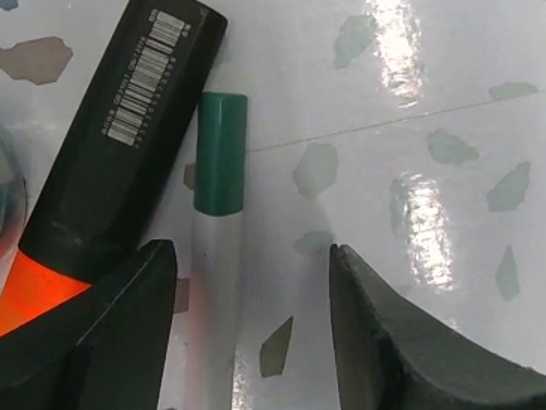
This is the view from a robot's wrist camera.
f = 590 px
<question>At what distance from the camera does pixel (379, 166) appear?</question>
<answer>~15.6 cm</answer>
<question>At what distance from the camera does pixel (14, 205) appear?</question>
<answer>~15.0 cm</answer>
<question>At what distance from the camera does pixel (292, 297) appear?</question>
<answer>~16.3 cm</answer>
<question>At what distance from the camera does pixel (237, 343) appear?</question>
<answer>~16.6 cm</answer>
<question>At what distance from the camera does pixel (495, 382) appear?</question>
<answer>~6.7 cm</answer>
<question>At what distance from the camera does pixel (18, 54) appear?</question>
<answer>~14.9 cm</answer>
